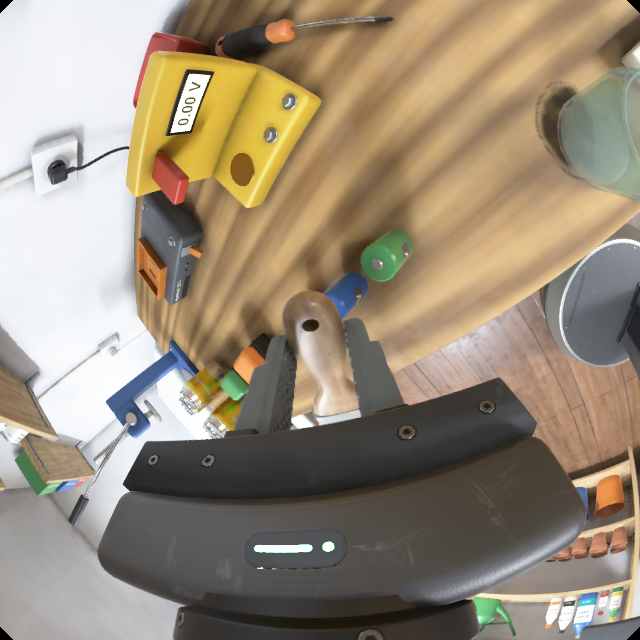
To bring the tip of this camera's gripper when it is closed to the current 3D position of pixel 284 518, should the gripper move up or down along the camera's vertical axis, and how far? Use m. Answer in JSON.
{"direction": "down", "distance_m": 0.025}

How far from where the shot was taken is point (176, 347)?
719 mm

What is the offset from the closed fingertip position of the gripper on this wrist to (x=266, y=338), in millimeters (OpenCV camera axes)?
(-87, 18, 279)

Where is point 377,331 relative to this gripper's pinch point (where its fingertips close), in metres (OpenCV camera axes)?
(0.069, 0.001, 0.162)

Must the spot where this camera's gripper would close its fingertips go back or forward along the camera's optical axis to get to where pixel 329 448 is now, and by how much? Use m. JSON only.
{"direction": "back", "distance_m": 0.096}

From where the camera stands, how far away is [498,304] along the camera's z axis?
21.7cm

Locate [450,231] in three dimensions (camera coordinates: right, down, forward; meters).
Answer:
(0.117, -0.079, 0.212)

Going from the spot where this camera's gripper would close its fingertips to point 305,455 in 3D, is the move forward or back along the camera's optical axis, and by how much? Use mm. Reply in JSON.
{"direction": "back", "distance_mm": 96}

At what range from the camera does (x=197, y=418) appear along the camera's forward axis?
3.868 feet

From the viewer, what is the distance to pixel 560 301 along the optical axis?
0.614 metres

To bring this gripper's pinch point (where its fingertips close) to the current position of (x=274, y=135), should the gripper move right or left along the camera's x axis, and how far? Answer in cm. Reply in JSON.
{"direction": "left", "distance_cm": 4.4}

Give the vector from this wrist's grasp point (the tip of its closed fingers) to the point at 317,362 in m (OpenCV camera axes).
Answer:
(-0.001, 0.012, 0.000)

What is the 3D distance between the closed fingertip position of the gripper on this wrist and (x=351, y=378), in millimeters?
246

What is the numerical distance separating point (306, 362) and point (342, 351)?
22mm

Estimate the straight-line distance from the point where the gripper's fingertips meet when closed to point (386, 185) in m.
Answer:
0.165

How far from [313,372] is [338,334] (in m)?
0.037

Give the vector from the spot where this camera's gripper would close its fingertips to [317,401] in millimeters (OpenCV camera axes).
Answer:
(-2, 50, 46)

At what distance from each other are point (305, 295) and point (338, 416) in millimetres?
135

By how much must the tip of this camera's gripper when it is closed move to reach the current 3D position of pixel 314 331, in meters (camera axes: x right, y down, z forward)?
(-0.002, -0.007, -0.021)

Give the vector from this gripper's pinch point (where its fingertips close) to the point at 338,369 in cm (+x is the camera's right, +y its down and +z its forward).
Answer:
(1.2, 1.8, 1.0)
